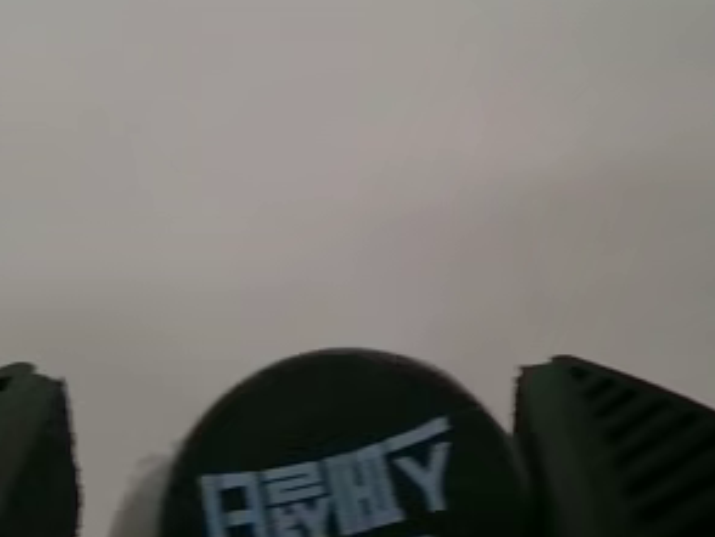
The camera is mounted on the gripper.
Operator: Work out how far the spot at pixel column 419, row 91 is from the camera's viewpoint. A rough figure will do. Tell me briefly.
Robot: Roughly 32 cm from the viewpoint.
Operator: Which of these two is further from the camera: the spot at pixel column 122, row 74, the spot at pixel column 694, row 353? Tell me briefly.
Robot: Looks like the spot at pixel column 122, row 74.
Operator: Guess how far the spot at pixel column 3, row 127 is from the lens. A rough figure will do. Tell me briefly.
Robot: Close to 32 cm.
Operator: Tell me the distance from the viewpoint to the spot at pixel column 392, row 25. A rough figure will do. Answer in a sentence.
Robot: The camera is 34 cm from the spot at pixel column 392, row 25.
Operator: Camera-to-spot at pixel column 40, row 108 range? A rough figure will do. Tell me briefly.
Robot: I'd say 32 cm.
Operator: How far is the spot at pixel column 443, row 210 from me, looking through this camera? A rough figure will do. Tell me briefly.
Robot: Estimated at 30 cm.
